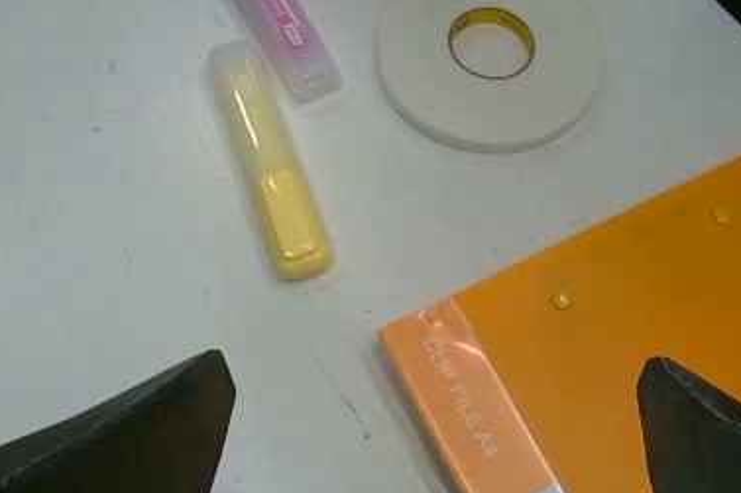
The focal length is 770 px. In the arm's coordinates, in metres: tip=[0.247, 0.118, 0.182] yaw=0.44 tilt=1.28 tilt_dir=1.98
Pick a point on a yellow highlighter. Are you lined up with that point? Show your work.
Yellow highlighter: pixel (297, 240)
Where the gripper would land, going straight down: (405, 490)
Gap right in the image: about -0.048 m
Gap up in the image: about 0.097 m
Image right, in the arm's axes = (cos(yaw), sin(yaw)) = (cos(0.44), sin(0.44)) = (0.905, 0.426)
Image up, in the arm's axes = (-sin(yaw), cos(yaw)) = (-0.426, 0.905)
Move = gap right * image right + gap up * image up = -0.048 * (0.905, 0.426) + 0.097 * (-0.426, 0.905) = (-0.085, 0.067) m
Goal = tip + move = (0.247, 0.118) + (-0.085, 0.067) = (0.162, 0.185) m
Length of the move = sqrt((-0.085)^2 + 0.067^2) = 0.108 m
Lined up (within 0.02 m)? 0.108 >= 0.02, so no
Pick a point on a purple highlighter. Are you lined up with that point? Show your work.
Purple highlighter: pixel (297, 54)
Where the gripper would land, going straight down: (405, 490)
Gap right in the image: about -0.057 m
Gap up in the image: about 0.193 m
Image right, in the arm's axes = (cos(yaw), sin(yaw)) = (cos(0.44), sin(0.44)) = (0.905, 0.426)
Image up, in the arm's axes = (-sin(yaw), cos(yaw)) = (-0.426, 0.905)
Move = gap right * image right + gap up * image up = -0.057 * (0.905, 0.426) + 0.193 * (-0.426, 0.905) = (-0.134, 0.150) m
Goal = tip + move = (0.247, 0.118) + (-0.134, 0.150) = (0.113, 0.268) m
Length of the move = sqrt((-0.134)^2 + 0.150^2) = 0.201 m
Lined up (within 0.02 m)? 0.201 >= 0.02, so no
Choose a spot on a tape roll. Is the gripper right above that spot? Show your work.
Tape roll: pixel (468, 110)
Where the gripper would land, going straight down: (405, 490)
Gap right in the image: about 0.022 m
Gap up in the image: about 0.170 m
Image right, in the arm's axes = (cos(yaw), sin(yaw)) = (cos(0.44), sin(0.44)) = (0.905, 0.426)
Image up, in the arm's axes = (-sin(yaw), cos(yaw)) = (-0.426, 0.905)
Move = gap right * image right + gap up * image up = 0.022 * (0.905, 0.426) + 0.170 * (-0.426, 0.905) = (-0.053, 0.163) m
Goal = tip + move = (0.247, 0.118) + (-0.053, 0.163) = (0.194, 0.281) m
Length of the move = sqrt((-0.053)^2 + 0.163^2) = 0.171 m
Lined up (within 0.02 m)? 0.171 >= 0.02, so no
